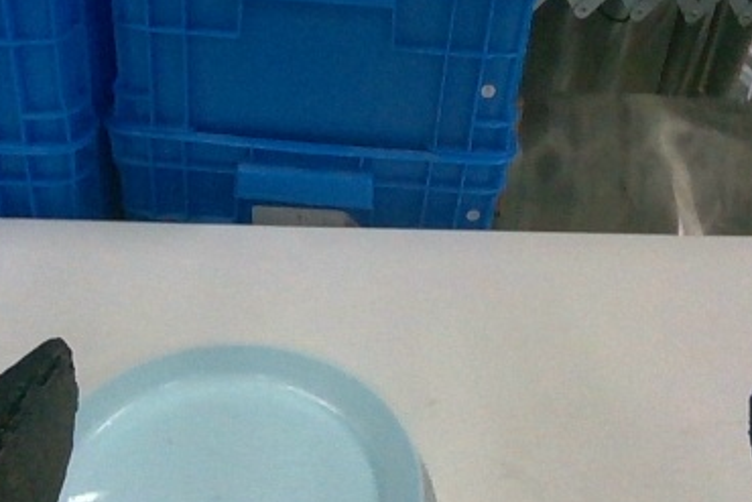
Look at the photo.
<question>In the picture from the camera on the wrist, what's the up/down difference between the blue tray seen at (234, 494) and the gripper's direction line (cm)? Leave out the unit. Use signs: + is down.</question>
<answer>25.2</answer>
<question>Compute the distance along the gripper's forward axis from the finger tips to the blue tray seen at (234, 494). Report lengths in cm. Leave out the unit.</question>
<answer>18.6</answer>
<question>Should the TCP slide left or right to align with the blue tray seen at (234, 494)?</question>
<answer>left</answer>
